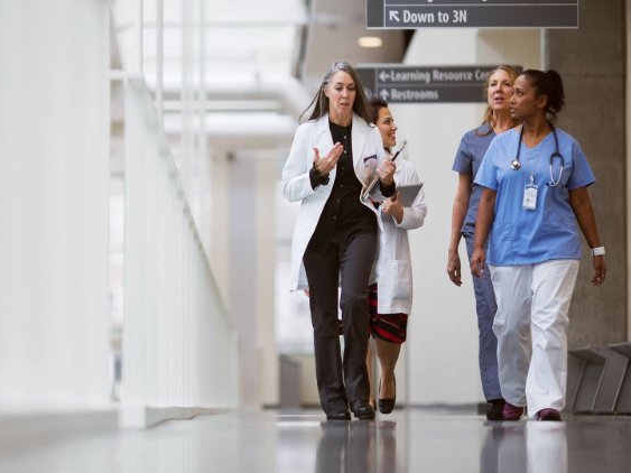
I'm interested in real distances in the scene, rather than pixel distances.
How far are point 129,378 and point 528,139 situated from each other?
3123 millimetres

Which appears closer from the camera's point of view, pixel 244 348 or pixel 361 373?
pixel 361 373

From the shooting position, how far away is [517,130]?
37.8 ft

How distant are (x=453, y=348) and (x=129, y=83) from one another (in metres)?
14.6

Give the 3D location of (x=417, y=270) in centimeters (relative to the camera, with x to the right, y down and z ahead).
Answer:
(108, 36, 2598)

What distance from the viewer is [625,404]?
57.9 ft

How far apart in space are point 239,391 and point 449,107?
18681mm

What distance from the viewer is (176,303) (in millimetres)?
12692

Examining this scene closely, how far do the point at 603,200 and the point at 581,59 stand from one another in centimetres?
105

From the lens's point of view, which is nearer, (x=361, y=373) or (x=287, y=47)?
(x=361, y=373)

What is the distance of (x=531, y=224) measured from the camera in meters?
11.1

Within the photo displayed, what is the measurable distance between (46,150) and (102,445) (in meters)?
0.89

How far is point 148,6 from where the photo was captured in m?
24.2

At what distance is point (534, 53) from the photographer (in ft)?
70.0

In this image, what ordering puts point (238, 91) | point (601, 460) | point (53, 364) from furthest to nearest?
point (238, 91), point (53, 364), point (601, 460)

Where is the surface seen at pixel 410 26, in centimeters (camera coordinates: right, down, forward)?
(60, -133, 1555)

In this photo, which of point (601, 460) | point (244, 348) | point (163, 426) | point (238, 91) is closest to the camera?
point (601, 460)

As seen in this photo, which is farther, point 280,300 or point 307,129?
point 280,300

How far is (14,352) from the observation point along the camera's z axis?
16.9ft

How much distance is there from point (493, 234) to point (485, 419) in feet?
3.23

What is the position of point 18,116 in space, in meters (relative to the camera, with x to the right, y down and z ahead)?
(-0.62, -0.25, 5.18)

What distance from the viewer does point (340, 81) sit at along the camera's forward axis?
1134cm

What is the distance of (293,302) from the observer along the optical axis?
51.9 meters
